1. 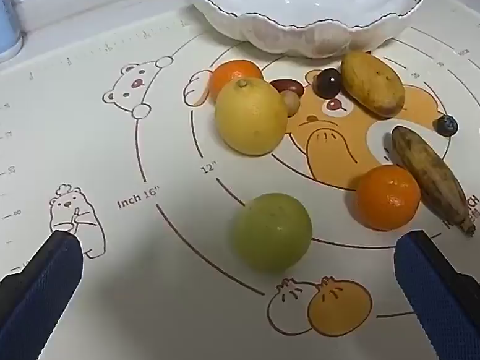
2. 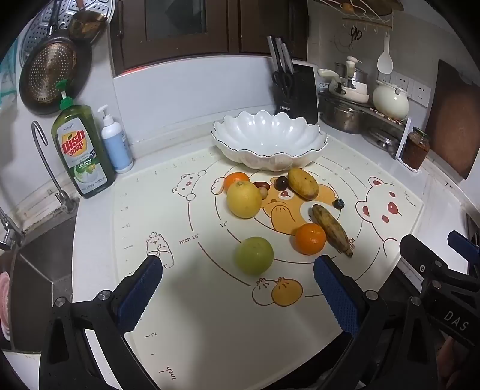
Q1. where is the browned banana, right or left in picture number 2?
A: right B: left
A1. A

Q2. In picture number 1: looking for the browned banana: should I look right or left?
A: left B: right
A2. B

